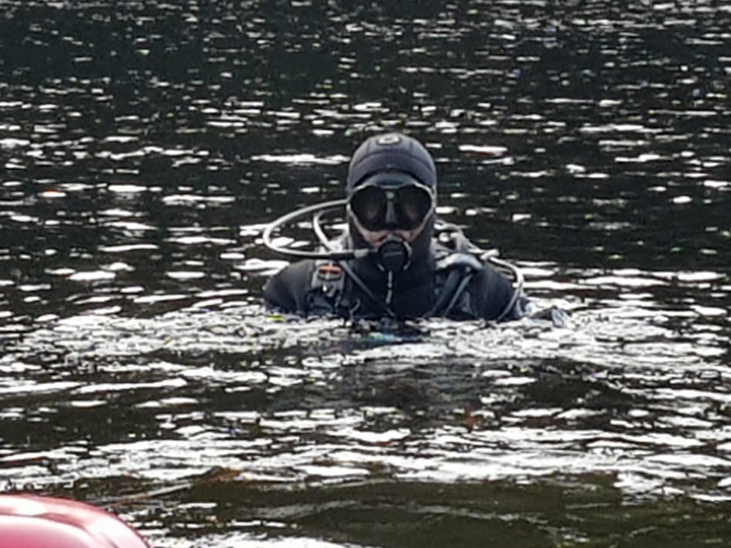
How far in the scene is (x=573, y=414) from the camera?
12.9 meters

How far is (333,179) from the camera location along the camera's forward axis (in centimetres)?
2196

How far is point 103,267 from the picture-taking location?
1741 centimetres

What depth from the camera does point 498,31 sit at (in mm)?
37032

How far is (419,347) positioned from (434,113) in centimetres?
1314

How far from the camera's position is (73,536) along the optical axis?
8.08 metres

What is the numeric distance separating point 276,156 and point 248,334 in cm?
866

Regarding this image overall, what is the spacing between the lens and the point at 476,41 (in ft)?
117

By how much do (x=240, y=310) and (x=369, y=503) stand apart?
4.85 meters

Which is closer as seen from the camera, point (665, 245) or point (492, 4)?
point (665, 245)

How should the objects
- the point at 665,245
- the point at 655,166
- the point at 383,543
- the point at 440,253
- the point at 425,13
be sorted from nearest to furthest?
the point at 383,543 → the point at 440,253 → the point at 665,245 → the point at 655,166 → the point at 425,13

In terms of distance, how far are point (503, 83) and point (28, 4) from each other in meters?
14.4

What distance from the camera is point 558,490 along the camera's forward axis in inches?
444

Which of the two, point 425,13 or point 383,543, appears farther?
point 425,13

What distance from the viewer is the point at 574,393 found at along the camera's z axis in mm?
13367

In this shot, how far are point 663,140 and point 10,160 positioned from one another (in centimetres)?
686

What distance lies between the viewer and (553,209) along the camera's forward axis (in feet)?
66.4

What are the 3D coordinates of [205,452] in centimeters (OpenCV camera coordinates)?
(-82, 92, 1202)

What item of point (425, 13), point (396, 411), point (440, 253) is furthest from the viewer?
point (425, 13)

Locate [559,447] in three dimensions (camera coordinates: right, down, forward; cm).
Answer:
(101, 90, 1215)

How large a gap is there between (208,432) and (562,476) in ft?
6.66

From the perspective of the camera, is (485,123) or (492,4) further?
(492,4)

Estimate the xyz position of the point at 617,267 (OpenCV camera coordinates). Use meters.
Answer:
(1.87, -0.05, 17.44)
